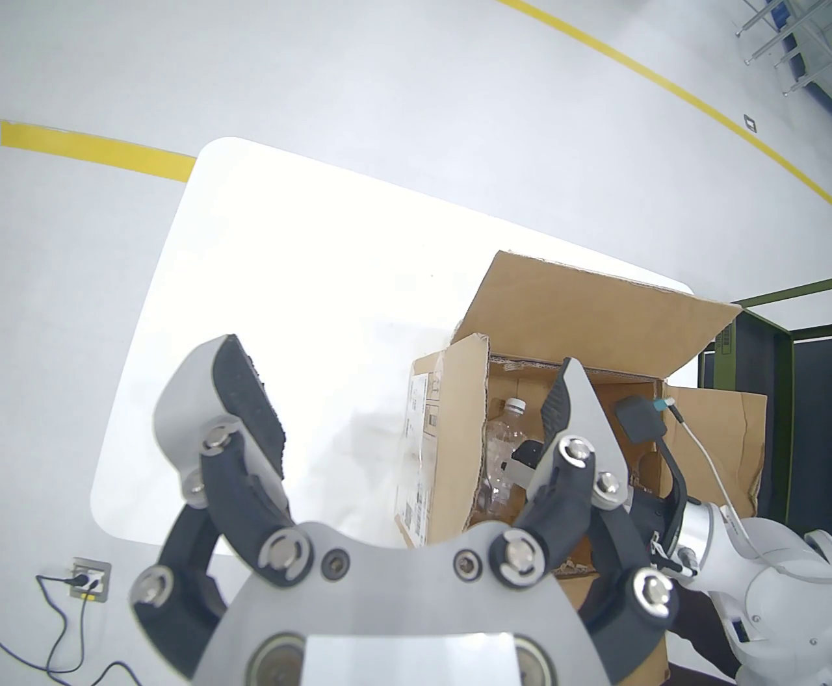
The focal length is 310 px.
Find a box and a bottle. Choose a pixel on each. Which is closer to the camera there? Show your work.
Box: at (533, 313), depth: about 29.6 cm
Bottle: at (504, 434), depth: about 43.2 cm
Comparison: 29.6 < 43.2
Closer to the camera: box
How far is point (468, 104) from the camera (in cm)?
134.1
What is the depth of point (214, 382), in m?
0.09
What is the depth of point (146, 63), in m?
1.04
